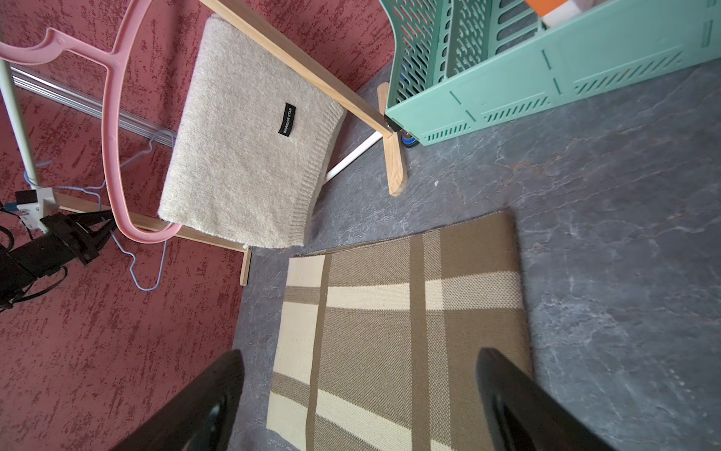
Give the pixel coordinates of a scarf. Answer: (406, 332)
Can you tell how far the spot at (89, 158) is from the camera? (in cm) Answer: 64.3 cm
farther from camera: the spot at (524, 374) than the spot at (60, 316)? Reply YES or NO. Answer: NO
